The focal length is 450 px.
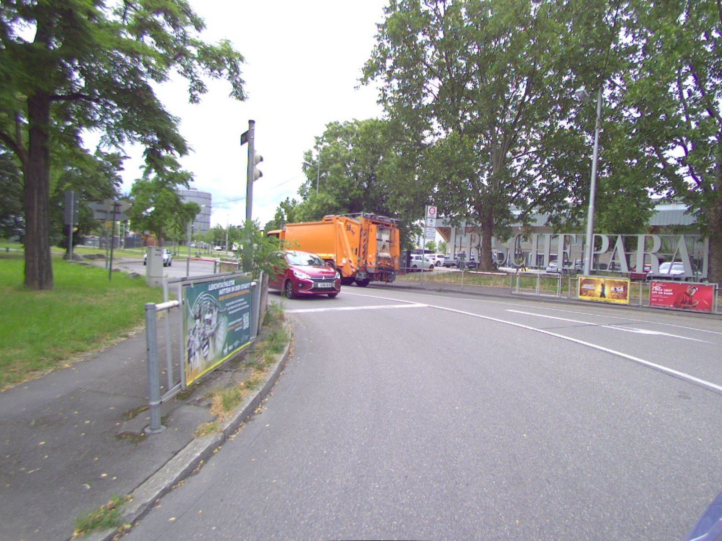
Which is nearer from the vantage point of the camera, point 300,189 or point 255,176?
point 255,176

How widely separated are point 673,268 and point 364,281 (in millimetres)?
15581

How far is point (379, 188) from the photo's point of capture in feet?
120

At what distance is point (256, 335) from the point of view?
6167mm

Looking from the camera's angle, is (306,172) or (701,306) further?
(306,172)

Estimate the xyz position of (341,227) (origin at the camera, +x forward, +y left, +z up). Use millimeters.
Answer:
(22093, 947, 2013)

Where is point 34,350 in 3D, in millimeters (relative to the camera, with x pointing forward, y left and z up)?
(5206, 3661, -871)

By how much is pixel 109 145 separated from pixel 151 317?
8027 millimetres

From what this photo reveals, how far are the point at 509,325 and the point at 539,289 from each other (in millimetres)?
10475

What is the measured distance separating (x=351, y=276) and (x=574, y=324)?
14.9m

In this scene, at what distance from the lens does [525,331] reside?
851cm

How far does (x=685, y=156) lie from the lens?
16530 mm

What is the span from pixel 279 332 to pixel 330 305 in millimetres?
5347

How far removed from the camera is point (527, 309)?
12103 millimetres

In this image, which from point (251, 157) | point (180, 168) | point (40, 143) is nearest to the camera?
point (251, 157)

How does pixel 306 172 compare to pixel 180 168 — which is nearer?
pixel 306 172

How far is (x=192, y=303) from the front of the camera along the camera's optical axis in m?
4.17

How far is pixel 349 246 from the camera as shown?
21423mm

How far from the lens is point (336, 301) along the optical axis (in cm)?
1288

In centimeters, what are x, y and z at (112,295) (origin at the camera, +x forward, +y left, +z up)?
(1015, 549, -53)

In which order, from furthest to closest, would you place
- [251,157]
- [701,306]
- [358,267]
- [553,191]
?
[553,191], [358,267], [701,306], [251,157]

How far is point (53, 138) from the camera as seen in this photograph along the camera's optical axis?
1043 centimetres

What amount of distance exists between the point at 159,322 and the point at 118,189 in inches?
1872
